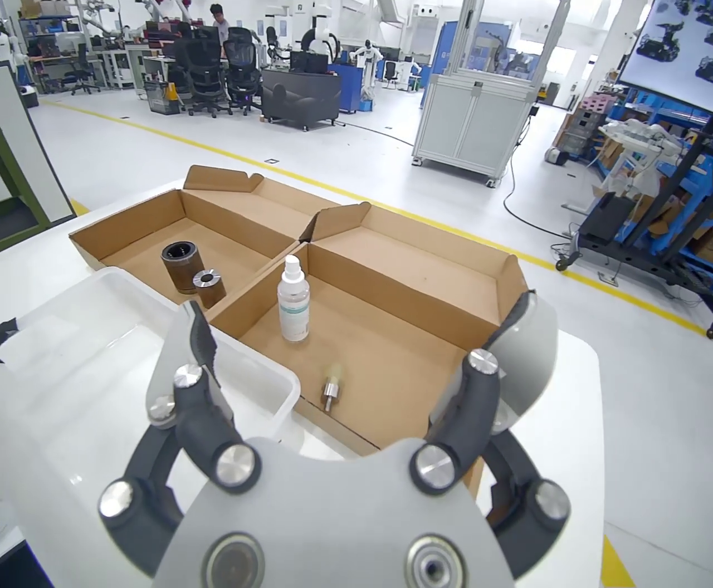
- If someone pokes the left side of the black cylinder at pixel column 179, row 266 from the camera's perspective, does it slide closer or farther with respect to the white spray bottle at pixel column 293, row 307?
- closer
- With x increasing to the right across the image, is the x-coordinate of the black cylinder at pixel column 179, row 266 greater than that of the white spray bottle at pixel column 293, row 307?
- no
